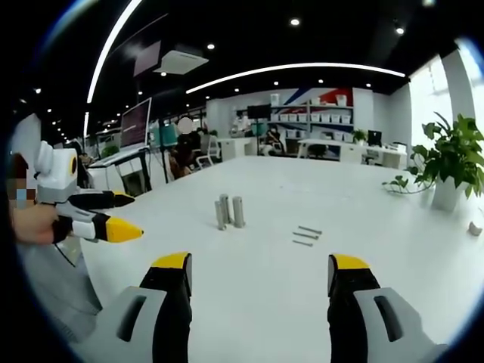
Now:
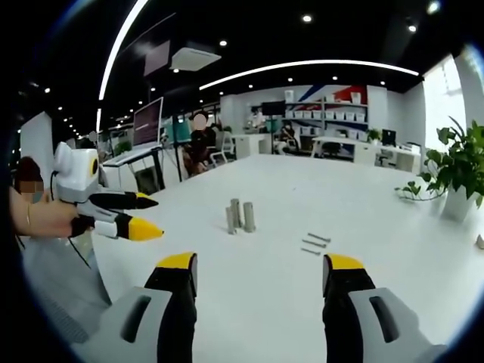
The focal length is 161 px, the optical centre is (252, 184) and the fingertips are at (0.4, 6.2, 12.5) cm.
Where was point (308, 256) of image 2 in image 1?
[300, 248]
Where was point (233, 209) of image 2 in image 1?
[222, 205]
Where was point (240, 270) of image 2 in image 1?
[232, 264]
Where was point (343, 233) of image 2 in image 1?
[334, 225]
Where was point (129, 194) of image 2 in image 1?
[107, 193]
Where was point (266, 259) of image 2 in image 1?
[258, 253]
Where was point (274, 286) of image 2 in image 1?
[268, 279]
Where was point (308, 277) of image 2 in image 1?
[302, 269]
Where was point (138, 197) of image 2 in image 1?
[116, 194]
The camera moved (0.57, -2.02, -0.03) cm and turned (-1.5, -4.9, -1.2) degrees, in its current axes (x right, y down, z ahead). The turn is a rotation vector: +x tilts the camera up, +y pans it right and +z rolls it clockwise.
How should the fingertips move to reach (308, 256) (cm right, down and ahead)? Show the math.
In image 1: (300, 248)
Lens distortion: too large to triangulate
Depth by eye ≈ 25.6 cm
Right of the camera ≈ 10.1 cm
Down from the camera ≈ 12.9 cm
Offset = (right, down, depth) - fingertips = (10.1, 12.9, 25.6) - (0.4, 6.2, 12.5) = (9.7, 6.7, 13.1) cm
Would the fingertips close on that exact spot? no
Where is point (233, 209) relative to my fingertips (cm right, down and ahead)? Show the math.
In image 1: (222, 205)
Lens distortion: small
With the camera's turn undone = (222, 205) rotated by (1.5, 4.9, 1.2) degrees = (236, 200)
Shift in y = 200 - 209 = -9 px, too small to triangulate
Depth by eye ≈ 34.6 cm
Right of the camera = (x - centre x) · depth / focal length = (233 - 252) · 34.6 / 161 = -4.1 cm
Down from the camera = (y - centre y) · depth / focal length = (209 - 184) · 34.6 / 161 = 5.4 cm
Offset = (right, down, depth) - fingertips = (-4.1, 5.4, 34.6) - (0.4, 6.2, 12.5) = (-4.5, -0.8, 22.1) cm
Would the fingertips close on that exact spot? no
